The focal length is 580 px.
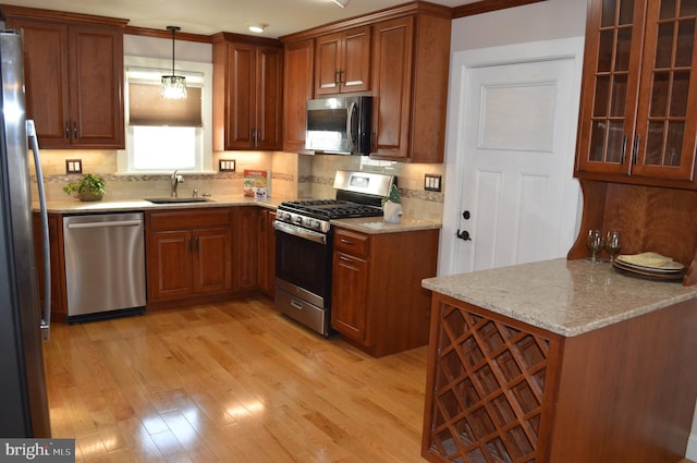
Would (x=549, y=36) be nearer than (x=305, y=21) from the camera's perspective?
Yes

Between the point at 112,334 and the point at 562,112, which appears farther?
the point at 112,334

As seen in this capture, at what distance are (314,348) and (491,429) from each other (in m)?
1.78

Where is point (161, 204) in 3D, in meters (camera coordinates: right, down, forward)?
(-1.58, -0.23, 4.86)

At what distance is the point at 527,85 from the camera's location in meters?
3.54

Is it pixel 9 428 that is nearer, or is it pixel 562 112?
pixel 9 428

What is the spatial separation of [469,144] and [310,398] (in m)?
1.99

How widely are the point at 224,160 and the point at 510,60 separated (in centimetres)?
307

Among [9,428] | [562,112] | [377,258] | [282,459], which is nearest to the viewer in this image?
[9,428]

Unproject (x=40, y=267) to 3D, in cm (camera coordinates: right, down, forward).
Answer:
(-234, 27, 437)

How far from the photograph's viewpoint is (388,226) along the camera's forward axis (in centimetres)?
401

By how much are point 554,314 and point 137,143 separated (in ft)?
13.8

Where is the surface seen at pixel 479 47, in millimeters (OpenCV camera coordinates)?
(863, -1211, 3785)

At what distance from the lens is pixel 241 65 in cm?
520

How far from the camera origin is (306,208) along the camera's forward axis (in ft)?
14.7

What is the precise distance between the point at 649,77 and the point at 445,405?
68.1 inches

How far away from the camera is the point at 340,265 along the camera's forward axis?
4164 mm

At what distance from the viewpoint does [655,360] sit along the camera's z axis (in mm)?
2508

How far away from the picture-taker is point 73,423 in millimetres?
3006

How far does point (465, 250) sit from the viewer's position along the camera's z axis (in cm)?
404

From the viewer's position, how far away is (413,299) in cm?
416

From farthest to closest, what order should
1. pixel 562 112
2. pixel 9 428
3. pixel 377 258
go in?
pixel 377 258 → pixel 562 112 → pixel 9 428

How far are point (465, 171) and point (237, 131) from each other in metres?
2.29
